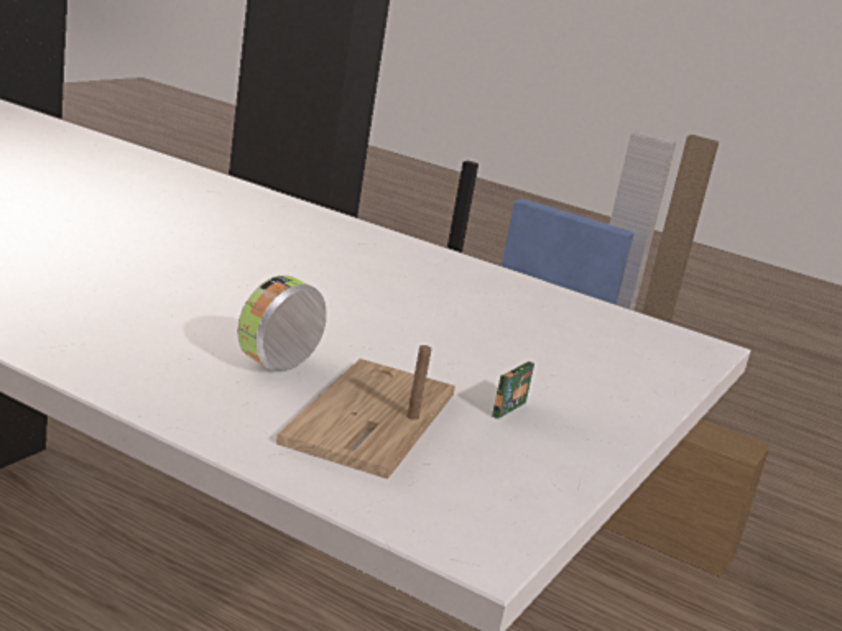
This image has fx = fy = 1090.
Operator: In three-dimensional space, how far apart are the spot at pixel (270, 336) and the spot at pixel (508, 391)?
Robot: 21.9 centimetres
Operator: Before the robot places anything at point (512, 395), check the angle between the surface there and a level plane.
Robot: 89°
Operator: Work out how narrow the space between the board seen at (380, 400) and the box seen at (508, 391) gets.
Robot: 4.3 centimetres
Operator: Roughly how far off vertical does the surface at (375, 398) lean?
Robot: 90°
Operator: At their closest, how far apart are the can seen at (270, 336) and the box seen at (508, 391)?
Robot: 17.2 centimetres
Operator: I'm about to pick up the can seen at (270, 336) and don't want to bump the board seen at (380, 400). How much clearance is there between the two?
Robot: 3.7 centimetres
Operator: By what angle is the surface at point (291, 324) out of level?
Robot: 90°
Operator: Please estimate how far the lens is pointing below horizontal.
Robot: 21°
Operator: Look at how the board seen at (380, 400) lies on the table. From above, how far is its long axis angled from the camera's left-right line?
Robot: 72°
